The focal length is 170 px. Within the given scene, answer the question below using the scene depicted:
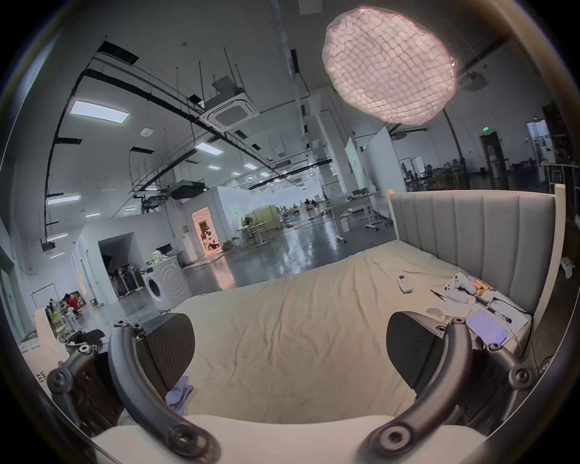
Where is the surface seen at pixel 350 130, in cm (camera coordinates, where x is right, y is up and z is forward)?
(225.5, 382.7, 547.1)

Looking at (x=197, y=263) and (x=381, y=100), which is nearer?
(x=381, y=100)

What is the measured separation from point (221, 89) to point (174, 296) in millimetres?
5580

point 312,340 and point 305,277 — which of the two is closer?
point 312,340

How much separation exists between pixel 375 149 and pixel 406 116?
97.83 inches

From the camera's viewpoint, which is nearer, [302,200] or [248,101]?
[248,101]

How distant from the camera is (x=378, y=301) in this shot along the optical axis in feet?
2.08

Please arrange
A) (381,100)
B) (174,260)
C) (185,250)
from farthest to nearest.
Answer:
(185,250)
(174,260)
(381,100)

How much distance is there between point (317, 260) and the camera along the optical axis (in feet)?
9.38

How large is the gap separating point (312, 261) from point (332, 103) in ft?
20.26

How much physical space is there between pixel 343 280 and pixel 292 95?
698.4 centimetres

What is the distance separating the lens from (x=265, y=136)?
759.8cm

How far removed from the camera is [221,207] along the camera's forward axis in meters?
7.06

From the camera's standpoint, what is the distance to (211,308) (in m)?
1.08

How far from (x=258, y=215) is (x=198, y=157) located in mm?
4095

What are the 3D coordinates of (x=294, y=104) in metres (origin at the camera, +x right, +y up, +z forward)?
(0.156, 5.257, 5.836)

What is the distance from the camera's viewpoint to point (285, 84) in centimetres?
449.5

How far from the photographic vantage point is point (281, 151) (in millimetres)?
7993

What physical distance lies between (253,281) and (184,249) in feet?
19.79

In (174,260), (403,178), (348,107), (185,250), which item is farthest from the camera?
(185,250)

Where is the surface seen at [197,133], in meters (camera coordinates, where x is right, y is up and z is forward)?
(-3.306, 3.495, 4.878)

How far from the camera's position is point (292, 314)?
77.5 cm

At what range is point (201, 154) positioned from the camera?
6667mm
